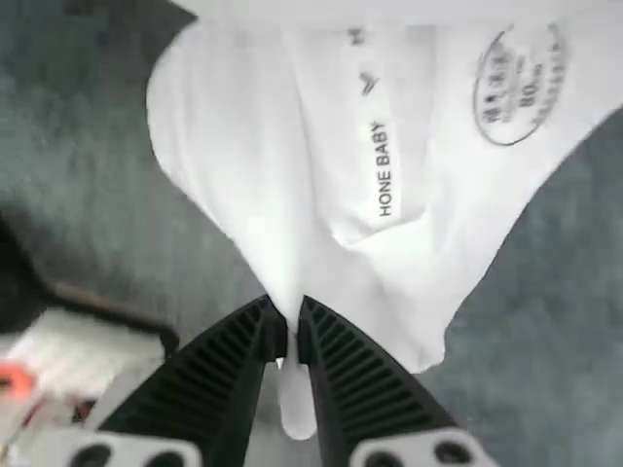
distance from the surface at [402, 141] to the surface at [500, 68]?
approx. 36 millimeters
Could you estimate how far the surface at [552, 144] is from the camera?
approx. 146 millimeters
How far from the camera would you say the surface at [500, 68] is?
approx. 135 millimeters
